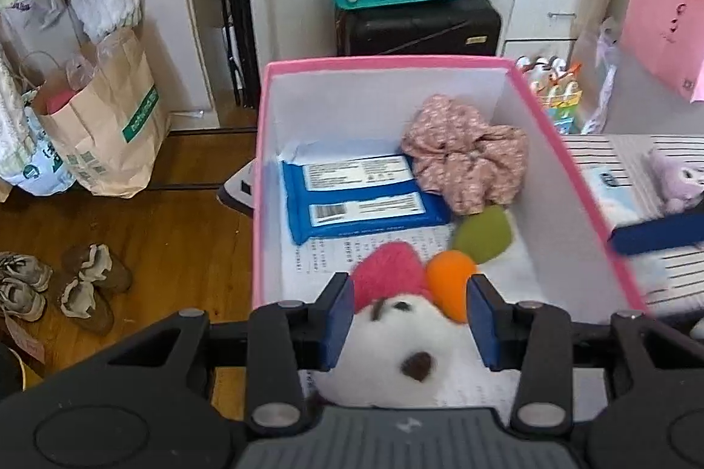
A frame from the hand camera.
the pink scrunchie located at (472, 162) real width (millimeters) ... 71
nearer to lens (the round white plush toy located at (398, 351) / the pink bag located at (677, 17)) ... round white plush toy
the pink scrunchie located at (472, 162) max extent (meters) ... 0.107
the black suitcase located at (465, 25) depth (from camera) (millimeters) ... 926
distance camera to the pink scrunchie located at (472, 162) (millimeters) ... 353
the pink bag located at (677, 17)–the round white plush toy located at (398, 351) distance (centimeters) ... 103.5
